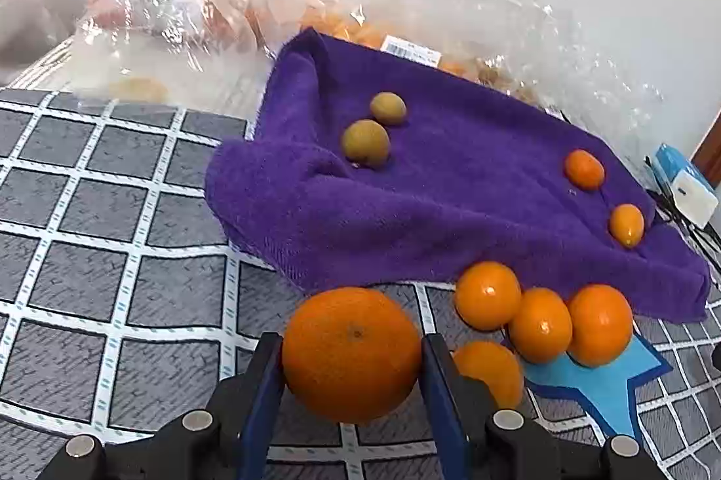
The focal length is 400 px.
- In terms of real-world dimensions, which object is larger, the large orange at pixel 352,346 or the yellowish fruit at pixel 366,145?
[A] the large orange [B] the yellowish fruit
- [A] the large orange
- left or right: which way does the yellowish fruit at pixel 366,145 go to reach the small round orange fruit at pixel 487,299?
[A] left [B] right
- [B] right
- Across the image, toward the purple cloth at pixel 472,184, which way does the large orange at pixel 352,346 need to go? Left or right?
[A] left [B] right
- [B] right
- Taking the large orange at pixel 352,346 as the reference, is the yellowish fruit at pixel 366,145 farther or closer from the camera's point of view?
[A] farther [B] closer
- [A] farther
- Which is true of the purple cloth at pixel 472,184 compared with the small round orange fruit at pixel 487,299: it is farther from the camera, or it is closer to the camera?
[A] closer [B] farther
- [B] farther
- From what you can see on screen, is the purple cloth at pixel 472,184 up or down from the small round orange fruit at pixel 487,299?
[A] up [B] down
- [A] up
